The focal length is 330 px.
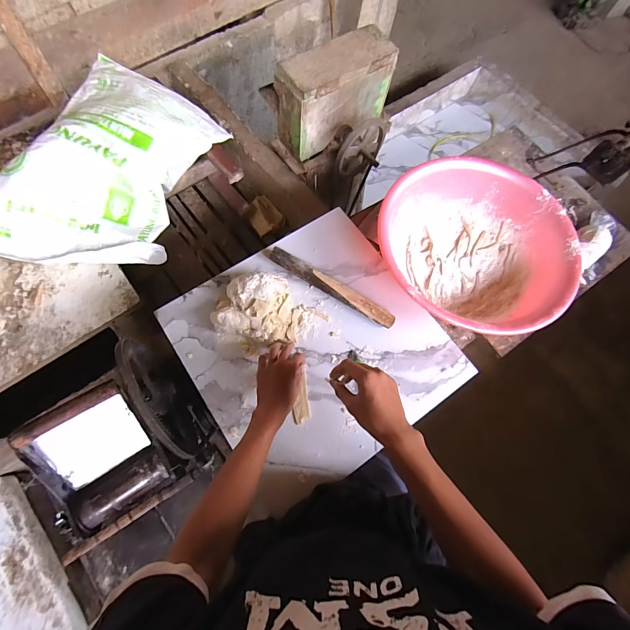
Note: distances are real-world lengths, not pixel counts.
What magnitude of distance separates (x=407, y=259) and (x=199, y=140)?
742 mm

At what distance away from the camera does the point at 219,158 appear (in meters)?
1.020

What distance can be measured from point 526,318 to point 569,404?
4.353 ft

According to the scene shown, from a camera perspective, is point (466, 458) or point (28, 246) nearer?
point (28, 246)

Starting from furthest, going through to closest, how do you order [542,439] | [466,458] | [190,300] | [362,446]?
[466,458]
[542,439]
[190,300]
[362,446]

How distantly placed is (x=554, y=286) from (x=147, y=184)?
1040 millimetres

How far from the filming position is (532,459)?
1689 millimetres

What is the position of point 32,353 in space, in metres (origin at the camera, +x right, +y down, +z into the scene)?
(-0.723, 0.100, 0.852)

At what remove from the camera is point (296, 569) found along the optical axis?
0.344m

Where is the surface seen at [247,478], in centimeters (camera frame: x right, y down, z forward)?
(-9.2, 22.2, 45.4)

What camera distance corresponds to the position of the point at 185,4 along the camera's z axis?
123.9cm

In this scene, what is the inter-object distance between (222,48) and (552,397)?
2.201m

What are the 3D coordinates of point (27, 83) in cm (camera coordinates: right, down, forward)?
(-93.3, -75.2, 108.0)

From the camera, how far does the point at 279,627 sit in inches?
10.56

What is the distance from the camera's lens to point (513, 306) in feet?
2.429

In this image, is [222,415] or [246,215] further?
[246,215]

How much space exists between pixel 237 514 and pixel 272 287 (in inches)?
15.61

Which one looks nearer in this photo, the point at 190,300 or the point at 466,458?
the point at 190,300

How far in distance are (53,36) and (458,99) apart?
2091 mm

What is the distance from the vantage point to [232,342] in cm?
68.6

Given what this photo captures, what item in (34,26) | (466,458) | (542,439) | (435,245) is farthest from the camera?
(466,458)

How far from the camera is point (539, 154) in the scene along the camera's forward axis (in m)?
0.923

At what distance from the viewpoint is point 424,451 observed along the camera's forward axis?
1.420ft
